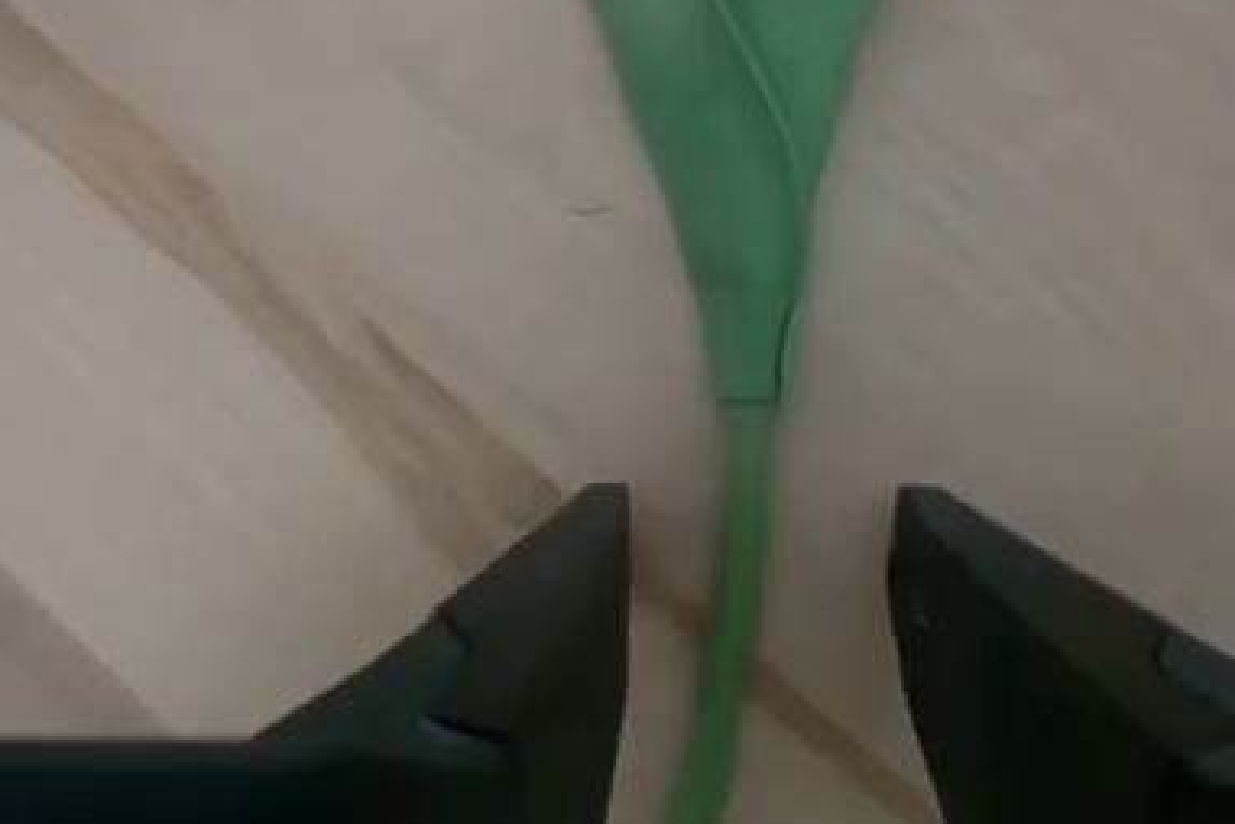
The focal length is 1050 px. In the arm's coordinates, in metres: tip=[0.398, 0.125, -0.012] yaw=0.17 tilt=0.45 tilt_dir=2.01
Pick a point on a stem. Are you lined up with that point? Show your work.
Stem: at (747, 416)
Going straight down, the gripper lands at: (771, 518)
Gap right in the picture ≈ -0.002 m
Gap up in the picture ≈ 0.011 m
Picture right, in the arm's axes = (cos(yaw), sin(yaw)) = (cos(0.17), sin(0.17)) = (0.986, 0.169)
Picture up, in the arm's axes = (-sin(yaw), cos(yaw)) = (-0.169, 0.986)
Move = gap right × picture right + gap up × picture up = -0.002 × (0.986, 0.169) + 0.011 × (-0.169, 0.986) = (-0.004, 0.011) m
Target = tip + move = (0.398, 0.125) + (-0.004, 0.011) = (0.394, 0.136) m
Distance to move = √((-0.004)² + 0.011²) = 0.012 m
Lined up (within 0.02 m)? 0.012 < 0.02, so yes
